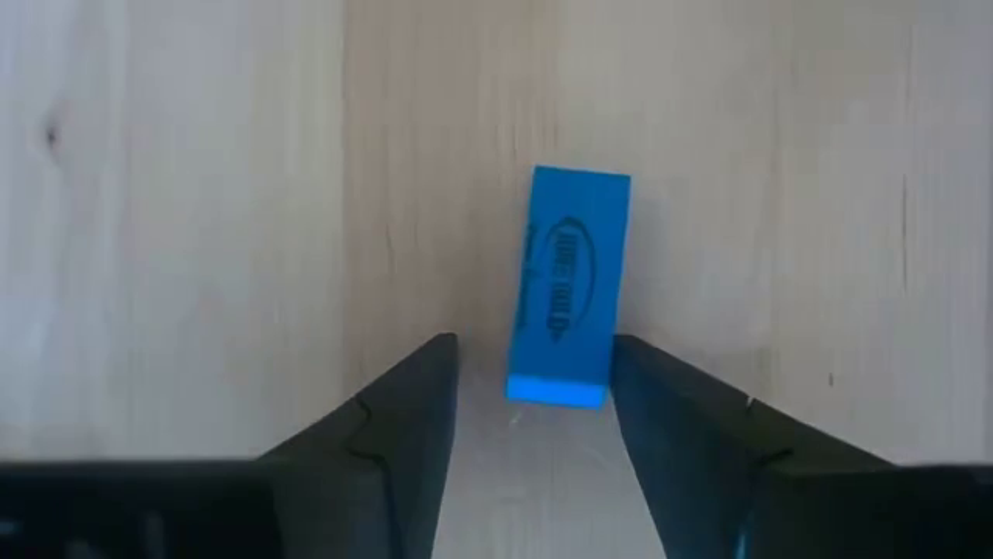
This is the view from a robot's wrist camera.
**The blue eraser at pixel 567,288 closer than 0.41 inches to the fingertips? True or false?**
false

